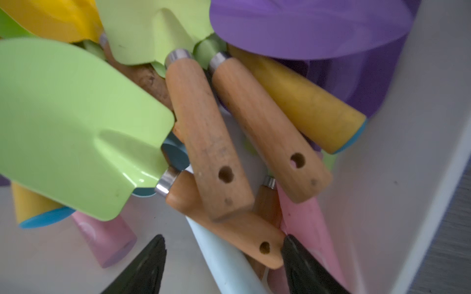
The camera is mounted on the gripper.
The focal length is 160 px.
the shovel at (76, 135) L/R:
left
the shovel at (76, 135) vertical misalignment, end effector frame:
2 inches up
